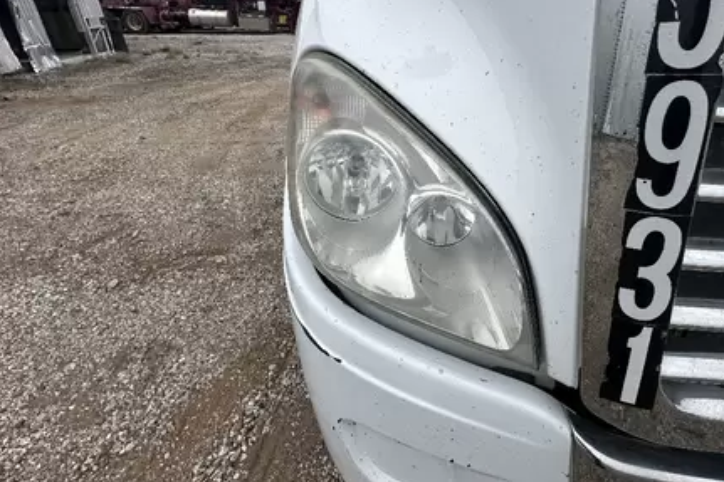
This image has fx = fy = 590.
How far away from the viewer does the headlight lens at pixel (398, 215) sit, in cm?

84.8

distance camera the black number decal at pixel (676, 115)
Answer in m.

0.709

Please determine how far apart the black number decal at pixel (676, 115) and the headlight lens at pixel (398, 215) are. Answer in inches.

15.2

